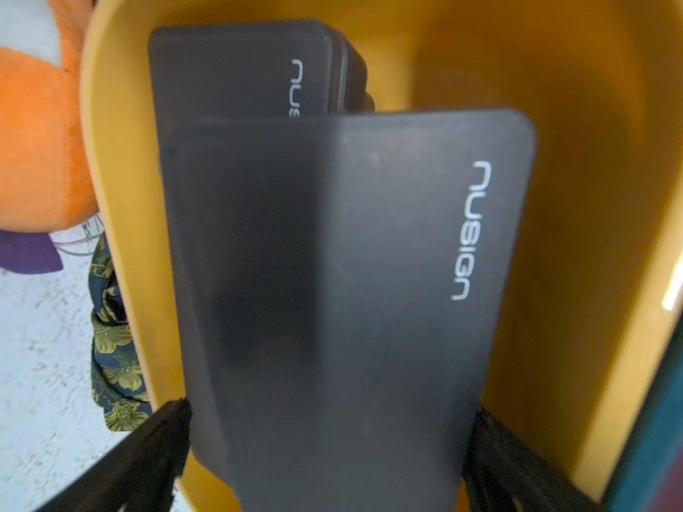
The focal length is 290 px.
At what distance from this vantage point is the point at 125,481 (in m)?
0.065

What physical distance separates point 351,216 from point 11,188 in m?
0.126

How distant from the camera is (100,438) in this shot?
0.990ft

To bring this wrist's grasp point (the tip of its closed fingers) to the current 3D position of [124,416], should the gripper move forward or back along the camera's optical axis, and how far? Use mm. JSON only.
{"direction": "forward", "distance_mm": 96}

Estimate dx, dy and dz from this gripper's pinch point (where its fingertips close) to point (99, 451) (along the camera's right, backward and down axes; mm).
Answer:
(-262, -208, 153)

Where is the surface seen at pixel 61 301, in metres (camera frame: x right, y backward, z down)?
(-0.260, -0.253, 0.040)

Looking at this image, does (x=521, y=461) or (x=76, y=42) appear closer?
(x=521, y=461)

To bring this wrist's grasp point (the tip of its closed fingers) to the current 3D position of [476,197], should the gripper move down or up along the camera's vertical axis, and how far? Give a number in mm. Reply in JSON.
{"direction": "up", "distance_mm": 61}

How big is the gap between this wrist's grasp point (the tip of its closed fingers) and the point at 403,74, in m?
0.115

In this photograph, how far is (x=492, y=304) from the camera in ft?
0.212

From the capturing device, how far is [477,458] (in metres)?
0.080

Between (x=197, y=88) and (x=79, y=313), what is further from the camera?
(x=79, y=313)

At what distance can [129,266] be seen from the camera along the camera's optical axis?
91 mm

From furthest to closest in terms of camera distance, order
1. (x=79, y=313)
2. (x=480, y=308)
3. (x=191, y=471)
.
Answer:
1. (x=79, y=313)
2. (x=191, y=471)
3. (x=480, y=308)

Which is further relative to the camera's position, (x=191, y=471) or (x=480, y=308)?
(x=191, y=471)

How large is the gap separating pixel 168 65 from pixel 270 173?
0.045 meters

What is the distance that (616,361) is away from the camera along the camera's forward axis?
0.062 m

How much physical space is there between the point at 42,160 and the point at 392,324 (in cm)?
13.3

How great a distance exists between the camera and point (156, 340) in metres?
0.103

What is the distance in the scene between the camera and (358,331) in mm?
69

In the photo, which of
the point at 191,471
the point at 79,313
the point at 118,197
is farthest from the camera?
the point at 79,313

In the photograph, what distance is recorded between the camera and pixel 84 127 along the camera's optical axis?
0.075 metres

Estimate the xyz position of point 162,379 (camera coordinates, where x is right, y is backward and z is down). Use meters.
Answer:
(-0.069, -0.106, 0.044)

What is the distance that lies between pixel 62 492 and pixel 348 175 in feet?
0.289

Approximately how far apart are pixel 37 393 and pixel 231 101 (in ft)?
1.120

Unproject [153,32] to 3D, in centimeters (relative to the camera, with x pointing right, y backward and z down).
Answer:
(-5.0, -7.4, -5.6)
